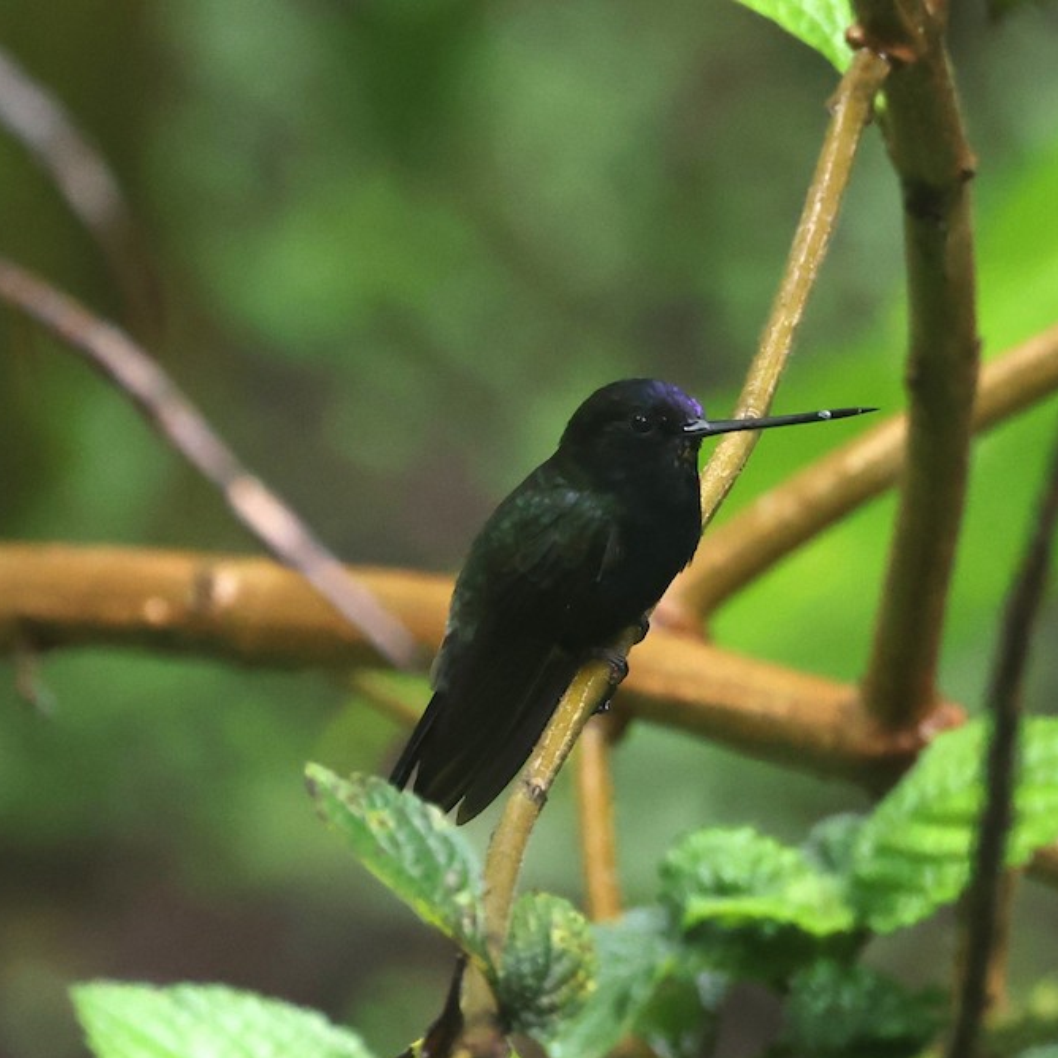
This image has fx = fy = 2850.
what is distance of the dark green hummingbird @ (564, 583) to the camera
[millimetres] Around 371 mm.
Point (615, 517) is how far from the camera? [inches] Around 14.5 in.
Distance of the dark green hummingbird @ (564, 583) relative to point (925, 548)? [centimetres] Around 5.6 cm.
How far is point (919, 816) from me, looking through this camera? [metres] Around 0.356 m.
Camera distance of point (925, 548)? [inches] Around 15.6 in.
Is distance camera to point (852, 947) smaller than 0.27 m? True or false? False.
